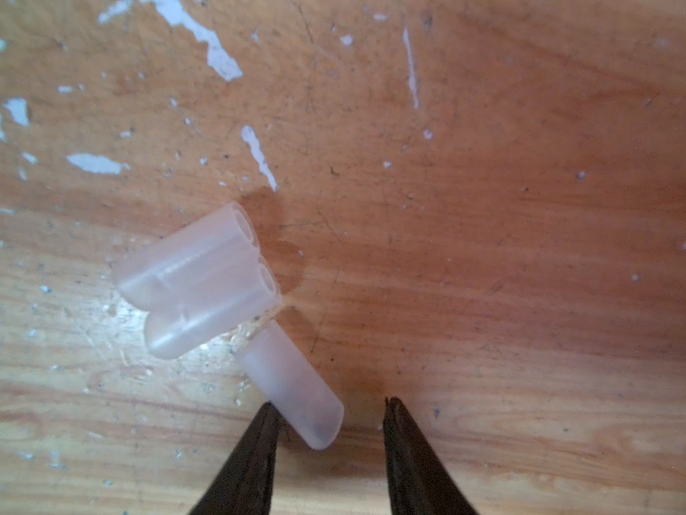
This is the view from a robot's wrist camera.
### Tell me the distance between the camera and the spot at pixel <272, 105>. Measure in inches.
3.2 inches

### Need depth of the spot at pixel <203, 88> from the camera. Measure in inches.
3.1 inches

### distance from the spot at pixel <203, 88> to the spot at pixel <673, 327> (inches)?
6.8 inches

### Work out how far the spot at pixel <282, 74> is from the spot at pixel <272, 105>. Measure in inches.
0.3 inches

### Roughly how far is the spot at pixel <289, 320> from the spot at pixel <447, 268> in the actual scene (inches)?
2.1 inches

